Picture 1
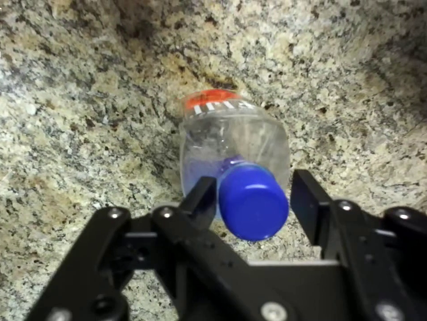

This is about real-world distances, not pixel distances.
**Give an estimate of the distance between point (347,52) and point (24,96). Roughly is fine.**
About 29 centimetres apart.

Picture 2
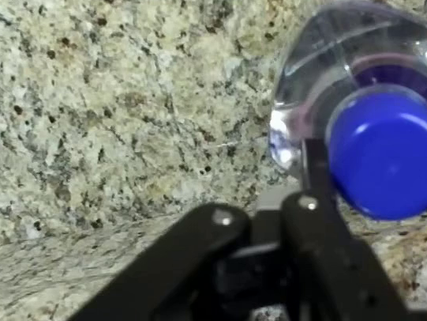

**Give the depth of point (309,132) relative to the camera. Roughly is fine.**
It's 18 centimetres away.

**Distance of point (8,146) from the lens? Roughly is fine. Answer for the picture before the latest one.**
Maybe 30 centimetres.

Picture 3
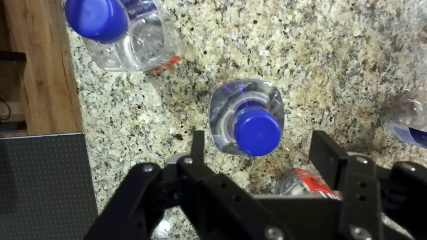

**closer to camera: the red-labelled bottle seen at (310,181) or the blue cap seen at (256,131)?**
Going with the blue cap.

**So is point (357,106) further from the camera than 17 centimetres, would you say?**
yep

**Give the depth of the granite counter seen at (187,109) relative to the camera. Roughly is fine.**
It's about 34 centimetres away.

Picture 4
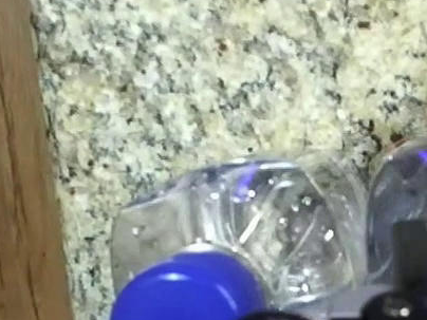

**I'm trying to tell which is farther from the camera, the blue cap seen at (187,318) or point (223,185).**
Point (223,185) is deeper.

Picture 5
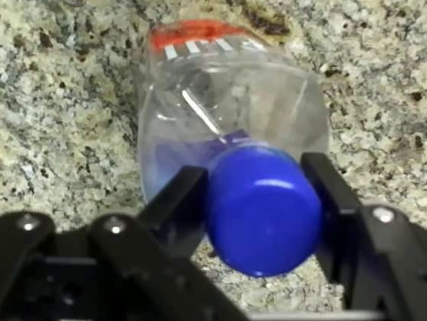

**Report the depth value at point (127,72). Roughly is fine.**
33 centimetres.

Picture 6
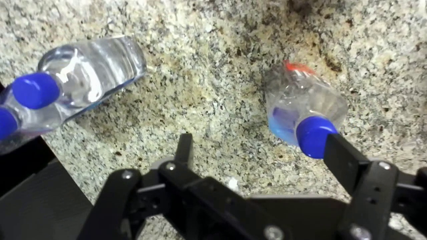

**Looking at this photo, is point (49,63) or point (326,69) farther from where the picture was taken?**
That's point (326,69).

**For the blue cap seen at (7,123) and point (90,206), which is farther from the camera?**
Farther: point (90,206)

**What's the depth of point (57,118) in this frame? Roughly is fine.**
Maybe 28 centimetres.

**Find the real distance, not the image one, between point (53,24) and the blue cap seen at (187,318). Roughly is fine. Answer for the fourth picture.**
Around 23 centimetres.

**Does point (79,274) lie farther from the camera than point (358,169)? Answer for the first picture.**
nope

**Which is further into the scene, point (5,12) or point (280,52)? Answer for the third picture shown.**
Point (5,12), it's more distant.

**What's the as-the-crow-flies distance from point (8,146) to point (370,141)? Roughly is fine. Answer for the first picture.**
Around 35 centimetres, point to point.

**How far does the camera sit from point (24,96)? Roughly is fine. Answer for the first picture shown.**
The depth is 29 centimetres.

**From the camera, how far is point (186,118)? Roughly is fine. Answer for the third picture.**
I'd estimate 34 centimetres.

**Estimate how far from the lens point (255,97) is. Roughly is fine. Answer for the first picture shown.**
That's 31 centimetres.

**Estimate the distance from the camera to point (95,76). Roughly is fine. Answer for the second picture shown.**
That's 34 centimetres.

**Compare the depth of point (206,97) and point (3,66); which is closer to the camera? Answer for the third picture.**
It looks like point (206,97) is nearer.

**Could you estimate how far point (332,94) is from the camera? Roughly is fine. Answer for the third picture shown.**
It's about 33 centimetres away.

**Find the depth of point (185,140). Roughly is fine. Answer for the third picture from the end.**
I'd say 35 centimetres.

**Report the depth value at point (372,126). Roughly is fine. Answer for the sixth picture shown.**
It's roughly 36 centimetres from the lens.

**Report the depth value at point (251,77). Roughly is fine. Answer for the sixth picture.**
35 centimetres.

